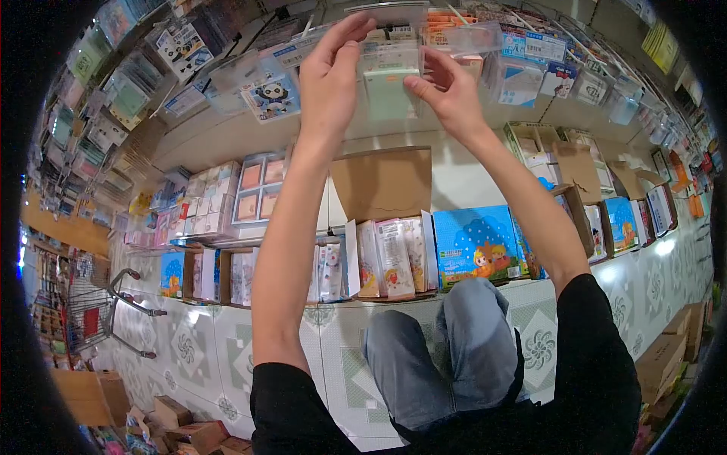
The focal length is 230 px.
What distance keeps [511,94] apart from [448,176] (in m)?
0.447

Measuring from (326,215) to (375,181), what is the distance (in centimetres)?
29.7

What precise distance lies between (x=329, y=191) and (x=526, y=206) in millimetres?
650

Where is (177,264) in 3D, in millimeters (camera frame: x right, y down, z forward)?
(-985, 173, 836)

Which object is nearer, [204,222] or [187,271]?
[204,222]

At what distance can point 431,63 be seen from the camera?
24.6 cm

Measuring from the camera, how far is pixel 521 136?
0.721 meters

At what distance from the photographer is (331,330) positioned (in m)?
0.840

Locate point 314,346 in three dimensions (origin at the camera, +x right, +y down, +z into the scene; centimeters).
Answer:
(-23.9, 46.5, 82.2)

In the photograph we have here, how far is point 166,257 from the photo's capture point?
840 mm

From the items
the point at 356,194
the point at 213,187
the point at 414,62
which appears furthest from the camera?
the point at 213,187

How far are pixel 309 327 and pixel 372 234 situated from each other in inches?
19.09

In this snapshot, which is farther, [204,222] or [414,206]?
[204,222]

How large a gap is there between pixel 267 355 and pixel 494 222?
0.652 m

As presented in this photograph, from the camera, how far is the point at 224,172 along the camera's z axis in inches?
30.98

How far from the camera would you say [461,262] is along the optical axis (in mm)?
612

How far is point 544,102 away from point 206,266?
1.542 m

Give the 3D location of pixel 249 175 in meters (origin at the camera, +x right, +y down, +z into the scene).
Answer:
(-0.511, -0.217, 0.827)

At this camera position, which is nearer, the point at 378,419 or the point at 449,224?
the point at 449,224

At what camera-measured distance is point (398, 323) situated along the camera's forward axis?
22.07 inches

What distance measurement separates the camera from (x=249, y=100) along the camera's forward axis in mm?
309

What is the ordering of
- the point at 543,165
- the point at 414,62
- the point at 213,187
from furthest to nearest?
1. the point at 213,187
2. the point at 543,165
3. the point at 414,62

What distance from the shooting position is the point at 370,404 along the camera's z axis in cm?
73.8
